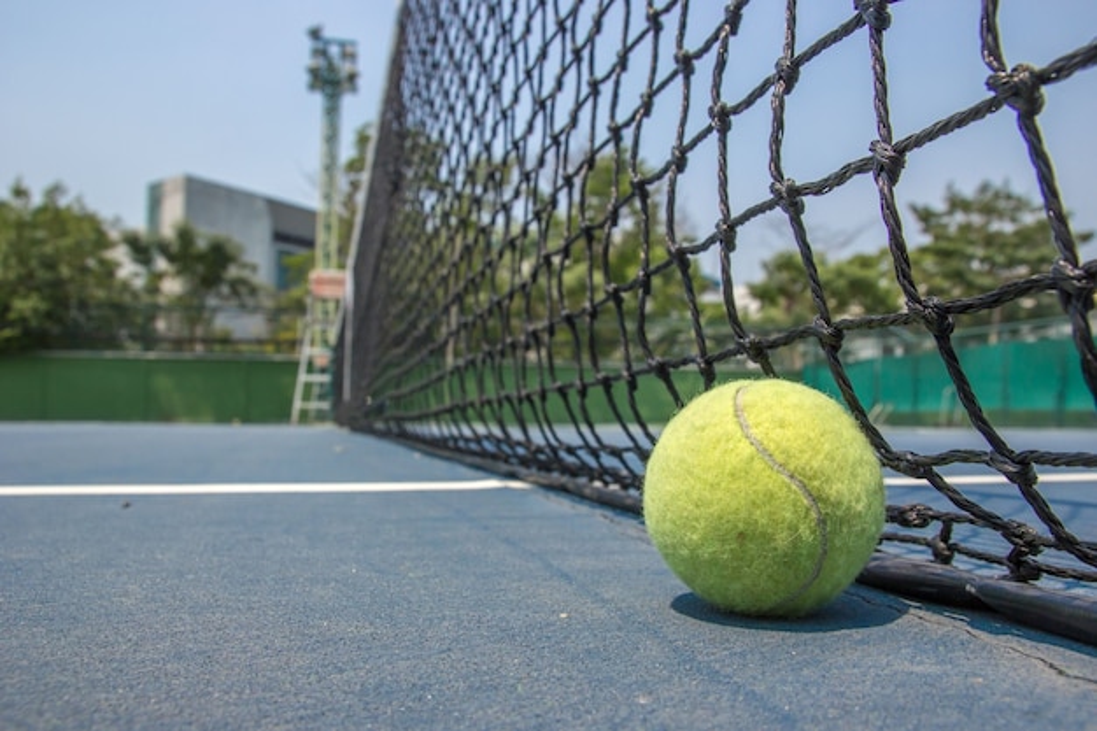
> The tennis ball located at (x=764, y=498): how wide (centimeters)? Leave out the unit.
6.7
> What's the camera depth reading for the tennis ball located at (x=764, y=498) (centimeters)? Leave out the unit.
36.6
